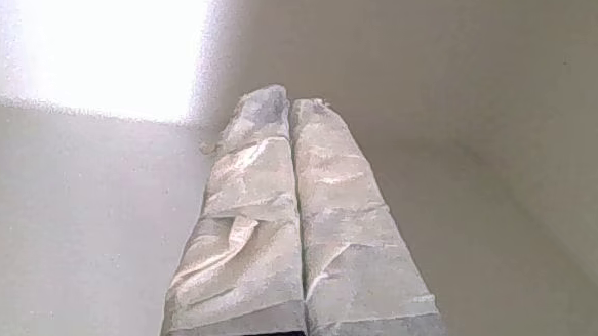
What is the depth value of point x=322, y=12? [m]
0.781 metres
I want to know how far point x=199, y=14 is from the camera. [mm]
738 millimetres
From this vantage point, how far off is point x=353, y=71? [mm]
822 millimetres
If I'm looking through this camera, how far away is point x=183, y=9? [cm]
73.1 centimetres
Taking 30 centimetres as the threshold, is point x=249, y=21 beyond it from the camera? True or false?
True
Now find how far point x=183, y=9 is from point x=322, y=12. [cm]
16.5 centimetres
